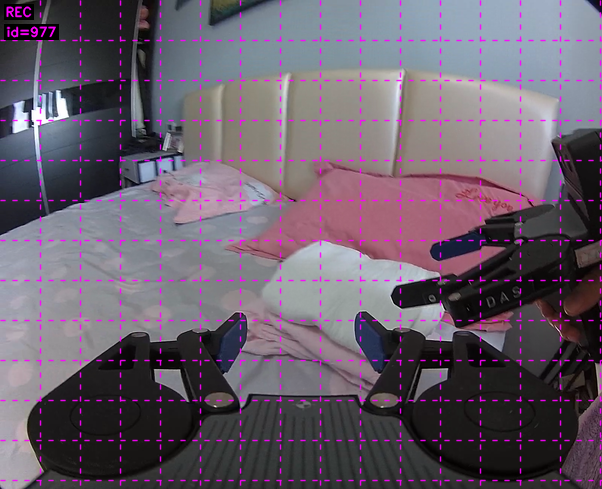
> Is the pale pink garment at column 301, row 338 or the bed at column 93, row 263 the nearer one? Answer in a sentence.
For the pale pink garment at column 301, row 338 versus the bed at column 93, row 263, closer to the camera is the pale pink garment.
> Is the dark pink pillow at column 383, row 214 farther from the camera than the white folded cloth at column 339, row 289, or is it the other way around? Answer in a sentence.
Between the dark pink pillow at column 383, row 214 and the white folded cloth at column 339, row 289, the greater distance from the camera belongs to the dark pink pillow.
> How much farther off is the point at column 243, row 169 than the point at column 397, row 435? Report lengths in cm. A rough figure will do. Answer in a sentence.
The offset in depth of the point at column 243, row 169 relative to the point at column 397, row 435 is 126 centimeters.
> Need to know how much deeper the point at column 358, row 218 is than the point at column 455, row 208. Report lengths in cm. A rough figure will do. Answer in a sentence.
The front-to-back separation from the point at column 455, row 208 back to the point at column 358, row 218 is 9 centimeters.
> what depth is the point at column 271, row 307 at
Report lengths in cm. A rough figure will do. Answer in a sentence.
The estimated depth of the point at column 271, row 307 from the camera is 44 centimeters.
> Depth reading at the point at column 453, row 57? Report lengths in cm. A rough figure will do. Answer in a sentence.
From the lens, the point at column 453, row 57 is about 61 centimeters away.
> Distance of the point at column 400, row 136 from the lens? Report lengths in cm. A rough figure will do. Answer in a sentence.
The scene depth at the point at column 400, row 136 is 78 centimeters.
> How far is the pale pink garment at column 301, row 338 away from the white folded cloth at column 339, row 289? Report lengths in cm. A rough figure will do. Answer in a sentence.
Measured point to point, the pale pink garment at column 301, row 338 and the white folded cloth at column 339, row 289 are 10 centimeters apart.
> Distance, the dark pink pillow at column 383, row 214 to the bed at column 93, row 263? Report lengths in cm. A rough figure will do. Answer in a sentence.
The 3D distance between the dark pink pillow at column 383, row 214 and the bed at column 93, row 263 comes to 81 centimeters.
